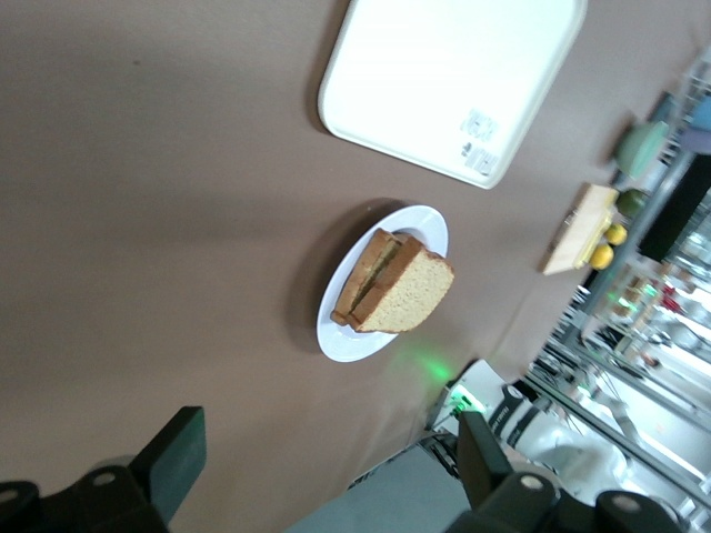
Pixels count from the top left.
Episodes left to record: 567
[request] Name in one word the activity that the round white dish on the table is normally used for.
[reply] Eating
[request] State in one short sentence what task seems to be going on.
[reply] A robot seems to be handling food on a table.
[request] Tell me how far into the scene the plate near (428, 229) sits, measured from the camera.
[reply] 52.6 cm
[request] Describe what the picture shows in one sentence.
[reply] A tabletop seen from a gripper camera holds bread on a white plate near a white tray, with a robot arm and other items in the background.
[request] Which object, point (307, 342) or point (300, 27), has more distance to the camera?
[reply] Point (307, 342)
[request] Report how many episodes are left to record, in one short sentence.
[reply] There are 567 episodes left to record.
